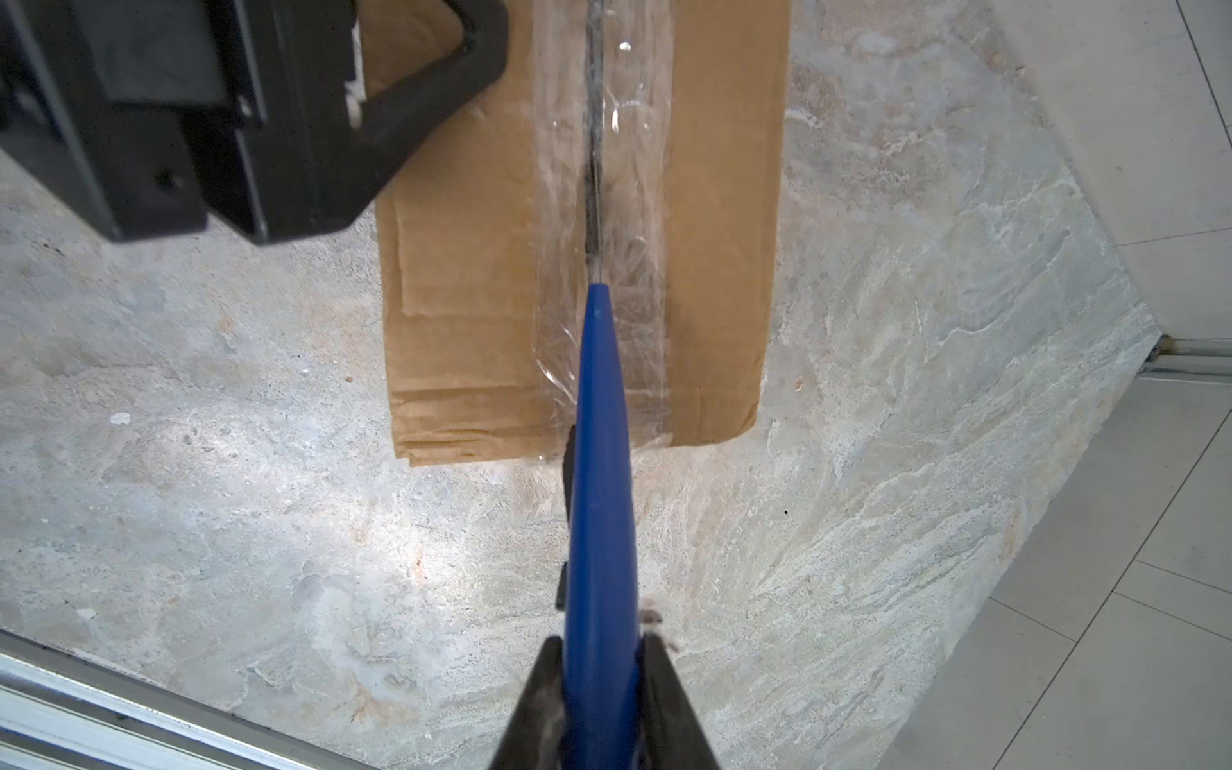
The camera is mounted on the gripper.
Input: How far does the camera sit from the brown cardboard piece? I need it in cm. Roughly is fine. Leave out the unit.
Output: 13
